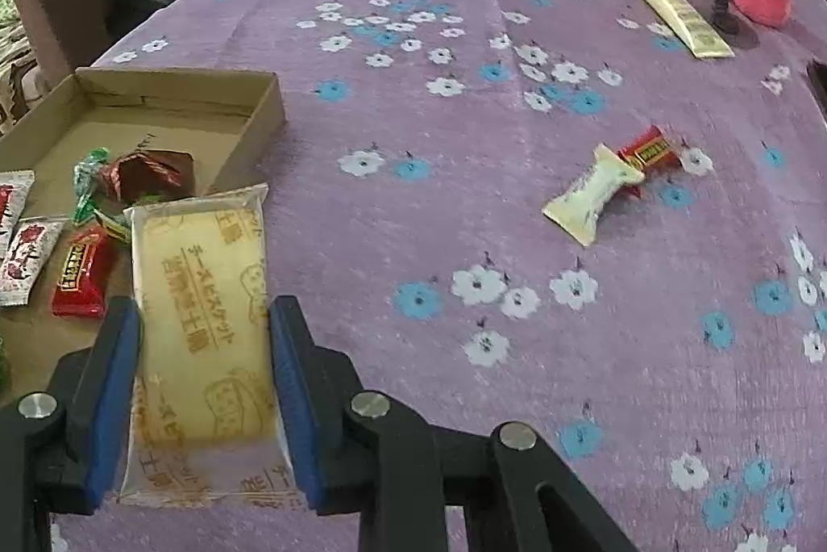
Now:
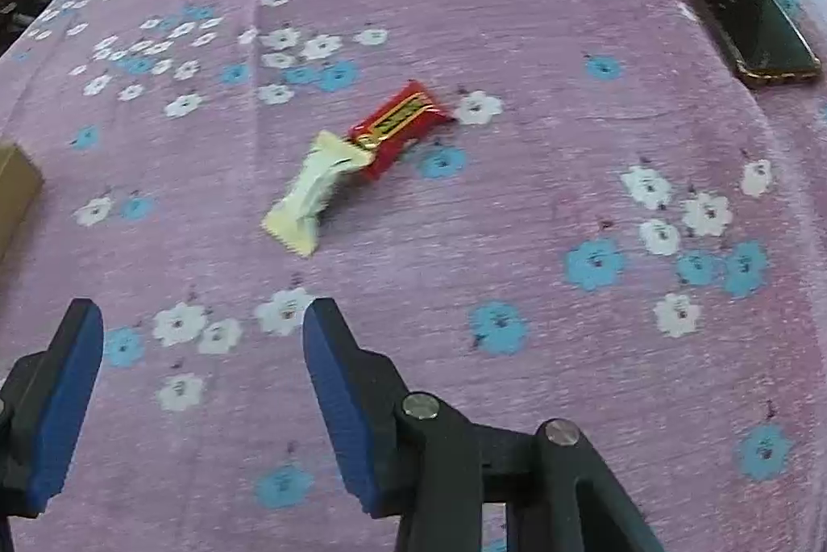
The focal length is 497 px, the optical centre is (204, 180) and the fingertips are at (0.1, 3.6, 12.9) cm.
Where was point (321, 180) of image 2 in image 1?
[610, 185]
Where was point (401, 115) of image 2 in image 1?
[655, 150]
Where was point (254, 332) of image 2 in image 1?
[550, 302]
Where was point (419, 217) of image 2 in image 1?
[663, 235]
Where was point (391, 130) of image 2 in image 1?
[649, 159]
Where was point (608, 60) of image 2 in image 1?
[776, 152]
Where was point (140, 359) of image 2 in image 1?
[440, 313]
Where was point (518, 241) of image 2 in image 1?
[727, 270]
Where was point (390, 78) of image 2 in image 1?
[630, 118]
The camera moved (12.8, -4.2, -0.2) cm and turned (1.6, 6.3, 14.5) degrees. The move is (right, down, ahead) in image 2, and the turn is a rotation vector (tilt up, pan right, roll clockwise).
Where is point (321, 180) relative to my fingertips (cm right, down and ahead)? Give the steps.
Match in image 1: (610, 185)
Lens distortion: too large to triangulate
Depth ≈ 21.5 cm
Right of the camera = (x - centre x) × depth / focal length = (321 - 204) × 21.5 / 497 = 5.1 cm
Down from the camera = (y - centre y) × depth / focal length = (180 - 180) × 21.5 / 497 = 0.0 cm
Offset = (right, down, depth) - fingertips = (5.1, 0.0, 21.5) - (0.1, 3.6, 12.9) = (5.0, -3.6, 8.6) cm
Between the fingers? no
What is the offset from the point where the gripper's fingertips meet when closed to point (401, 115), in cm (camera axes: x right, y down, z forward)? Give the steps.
Match in image 1: (655, 150)
Lens distortion: too large to triangulate
Depth ≈ 22.7 cm
Right of the camera ≈ 9.6 cm
Down from the camera ≈ -3.2 cm
Offset = (right, down, depth) - fingertips = (9.6, -3.2, 22.7) - (0.1, 3.6, 12.9) = (9.5, -6.8, 9.8) cm
Between the fingers? no
